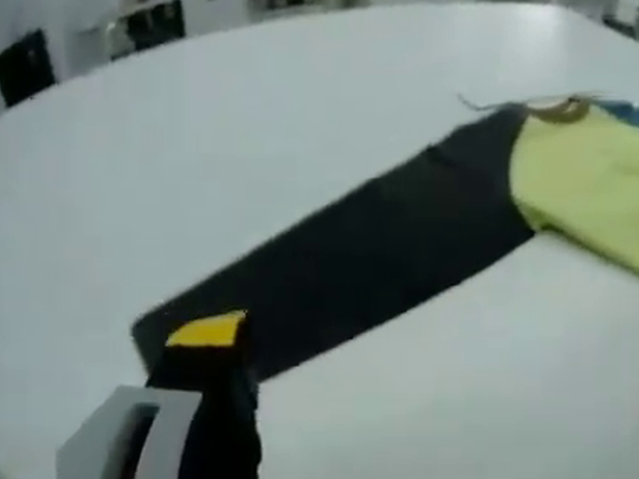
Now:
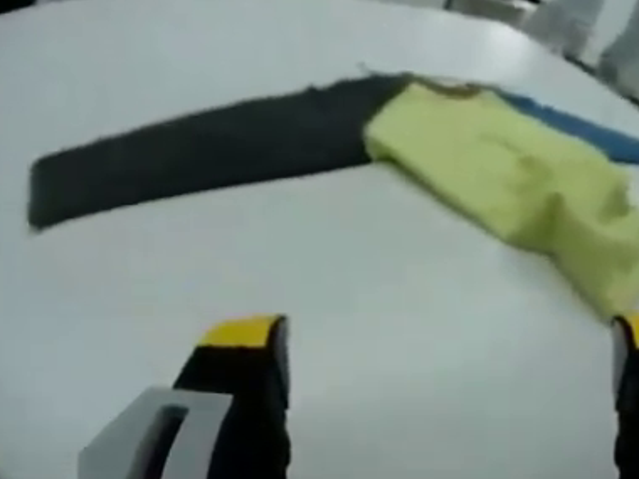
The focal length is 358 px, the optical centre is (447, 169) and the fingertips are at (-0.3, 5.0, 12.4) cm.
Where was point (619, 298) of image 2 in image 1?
out of view
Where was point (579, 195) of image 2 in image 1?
out of view
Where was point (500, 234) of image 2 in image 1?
out of view
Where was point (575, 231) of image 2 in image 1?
out of view
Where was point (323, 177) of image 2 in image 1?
[495, 268]
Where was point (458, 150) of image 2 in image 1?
[598, 193]
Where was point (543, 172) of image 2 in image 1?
out of view
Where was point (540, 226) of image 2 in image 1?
out of view
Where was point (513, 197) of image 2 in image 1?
out of view
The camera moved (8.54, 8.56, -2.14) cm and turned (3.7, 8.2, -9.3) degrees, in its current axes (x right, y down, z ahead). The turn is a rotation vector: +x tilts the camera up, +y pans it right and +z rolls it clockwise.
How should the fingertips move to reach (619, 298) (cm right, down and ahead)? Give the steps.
Match in image 1: out of view, so can't triangulate
Depth by eye ≈ 24.5 cm
Right of the camera ≈ 13.5 cm
Down from the camera ≈ 10.1 cm
From the fingertips = (right, down, depth) − fingertips = (13.5, 10.1, 24.5) − (-0.3, 5.0, 12.4) = (13.8, 5.1, 12.1) cm
Between the fingers? no
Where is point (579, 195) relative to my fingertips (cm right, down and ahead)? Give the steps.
Match in image 1: out of view, so can't triangulate
Depth by eye ≈ 29.9 cm
Right of the camera ≈ 11.5 cm
Down from the camera ≈ 2.3 cm
From the fingertips = (right, down, depth) − fingertips = (11.5, 2.3, 29.9) − (-0.3, 5.0, 12.4) = (11.8, -2.7, 17.5) cm
Between the fingers? no
